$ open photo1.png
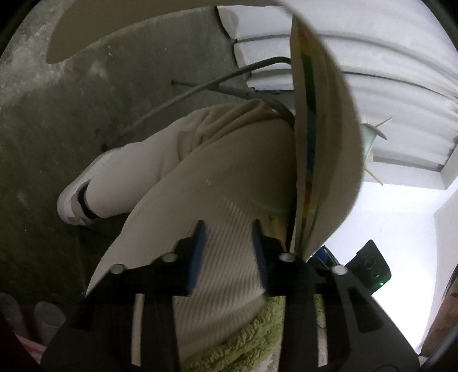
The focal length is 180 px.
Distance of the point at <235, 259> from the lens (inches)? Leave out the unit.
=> 4.4
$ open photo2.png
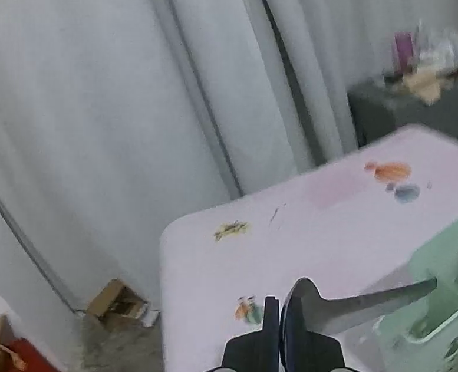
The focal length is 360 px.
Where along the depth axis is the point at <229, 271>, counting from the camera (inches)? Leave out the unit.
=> 20.2
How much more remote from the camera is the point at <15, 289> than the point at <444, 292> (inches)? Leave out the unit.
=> 31.5
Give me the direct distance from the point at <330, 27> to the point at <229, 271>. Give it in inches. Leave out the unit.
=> 38.0
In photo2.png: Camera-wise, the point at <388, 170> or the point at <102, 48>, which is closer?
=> point at <388, 170>
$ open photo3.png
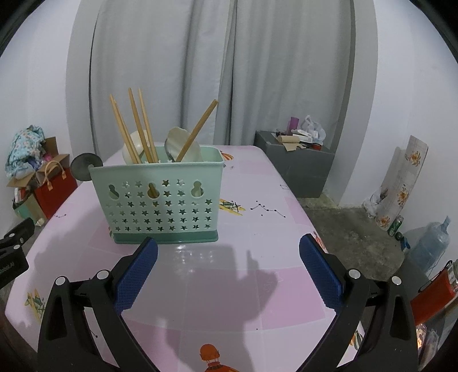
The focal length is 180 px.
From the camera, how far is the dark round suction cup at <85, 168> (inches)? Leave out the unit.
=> 6.8
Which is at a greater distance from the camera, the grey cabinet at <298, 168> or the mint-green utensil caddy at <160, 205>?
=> grey cabinet
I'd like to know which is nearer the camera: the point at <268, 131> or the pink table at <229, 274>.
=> pink table at <229, 274>
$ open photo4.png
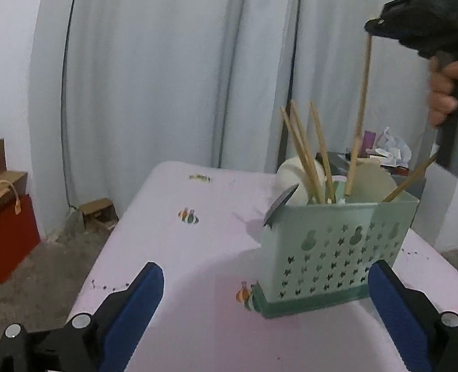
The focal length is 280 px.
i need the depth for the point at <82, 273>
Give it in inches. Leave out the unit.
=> 37.3
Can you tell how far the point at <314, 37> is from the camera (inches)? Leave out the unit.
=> 41.1
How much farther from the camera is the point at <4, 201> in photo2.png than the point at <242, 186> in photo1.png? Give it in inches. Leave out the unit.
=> 37.8
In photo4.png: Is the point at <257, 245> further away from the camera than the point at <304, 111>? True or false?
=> false
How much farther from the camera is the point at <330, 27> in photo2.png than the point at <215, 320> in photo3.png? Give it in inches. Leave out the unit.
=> 37.3
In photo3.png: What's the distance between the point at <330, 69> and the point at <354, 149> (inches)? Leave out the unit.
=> 27.6
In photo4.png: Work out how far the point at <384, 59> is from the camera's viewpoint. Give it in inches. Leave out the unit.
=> 48.3
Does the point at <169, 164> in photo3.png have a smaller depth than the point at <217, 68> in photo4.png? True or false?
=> true
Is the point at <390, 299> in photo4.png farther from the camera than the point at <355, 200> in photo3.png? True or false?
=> false
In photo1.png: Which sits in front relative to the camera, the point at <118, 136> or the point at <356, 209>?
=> point at <118, 136>
